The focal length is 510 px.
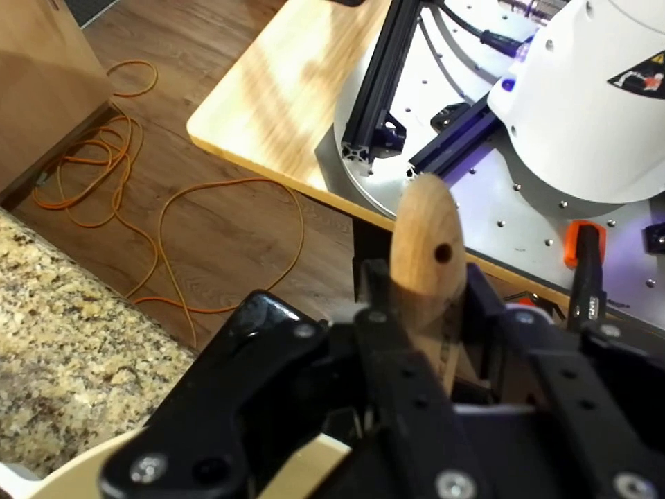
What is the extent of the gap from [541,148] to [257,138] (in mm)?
253

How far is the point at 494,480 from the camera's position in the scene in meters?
0.080

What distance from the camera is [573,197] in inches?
16.89

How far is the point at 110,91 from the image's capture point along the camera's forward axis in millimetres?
1614

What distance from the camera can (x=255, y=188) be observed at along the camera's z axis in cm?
152.0

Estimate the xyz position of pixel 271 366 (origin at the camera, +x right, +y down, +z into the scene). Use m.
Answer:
(-0.013, 0.025, 0.106)

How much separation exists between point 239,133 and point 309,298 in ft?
2.938

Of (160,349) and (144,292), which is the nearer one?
(160,349)

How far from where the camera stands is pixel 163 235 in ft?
4.789

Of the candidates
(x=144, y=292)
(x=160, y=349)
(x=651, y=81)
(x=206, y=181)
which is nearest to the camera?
(x=651, y=81)

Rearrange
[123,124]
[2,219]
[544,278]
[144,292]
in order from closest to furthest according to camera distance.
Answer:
[544,278] → [2,219] → [144,292] → [123,124]

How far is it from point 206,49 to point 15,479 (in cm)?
181.0

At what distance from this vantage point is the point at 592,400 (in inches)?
3.55

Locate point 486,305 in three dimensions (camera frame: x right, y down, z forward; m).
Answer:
(0.044, 0.016, 0.144)

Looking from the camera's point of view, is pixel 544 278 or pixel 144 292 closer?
pixel 544 278

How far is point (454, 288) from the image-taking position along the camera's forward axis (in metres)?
0.156

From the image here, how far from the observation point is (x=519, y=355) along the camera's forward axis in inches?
4.57

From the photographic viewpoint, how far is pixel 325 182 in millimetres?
459

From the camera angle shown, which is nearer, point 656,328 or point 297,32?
point 656,328

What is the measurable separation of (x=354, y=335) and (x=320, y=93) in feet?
1.395

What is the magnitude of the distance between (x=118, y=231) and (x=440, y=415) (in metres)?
1.531

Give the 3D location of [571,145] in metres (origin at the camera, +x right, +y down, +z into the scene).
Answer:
(0.176, -0.076, 0.374)
